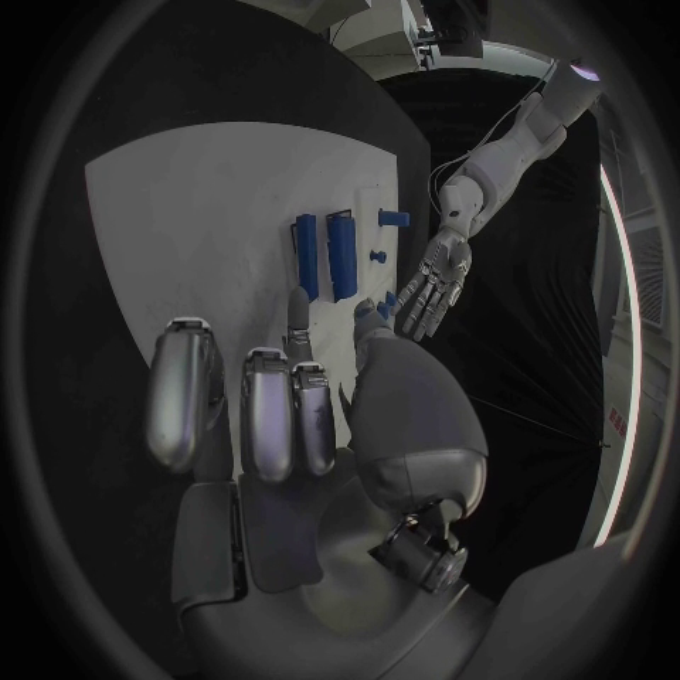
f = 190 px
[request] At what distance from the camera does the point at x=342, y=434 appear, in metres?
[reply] 0.344 metres.
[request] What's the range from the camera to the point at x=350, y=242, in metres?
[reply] 0.176 metres.
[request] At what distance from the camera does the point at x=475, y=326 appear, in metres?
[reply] 0.757 metres.
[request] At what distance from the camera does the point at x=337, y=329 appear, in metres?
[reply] 0.256 metres.
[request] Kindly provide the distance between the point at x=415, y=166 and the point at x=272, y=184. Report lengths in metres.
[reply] 0.463 metres.
